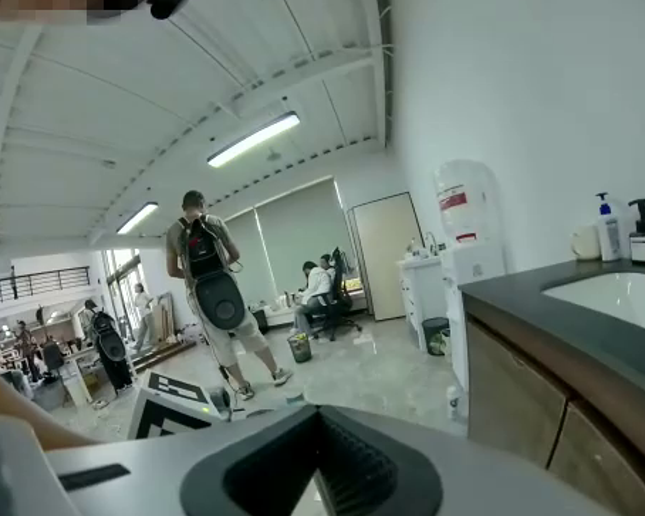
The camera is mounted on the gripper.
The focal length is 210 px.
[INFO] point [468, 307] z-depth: 0.5 meters
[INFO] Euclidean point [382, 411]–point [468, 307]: 1.0 meters
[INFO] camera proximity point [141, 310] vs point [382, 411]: Point [382, 411]
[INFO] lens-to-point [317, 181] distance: 4.0 meters
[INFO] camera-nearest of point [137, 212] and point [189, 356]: Point [137, 212]
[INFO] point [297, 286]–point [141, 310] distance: 3.6 meters
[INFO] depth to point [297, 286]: 4.2 meters
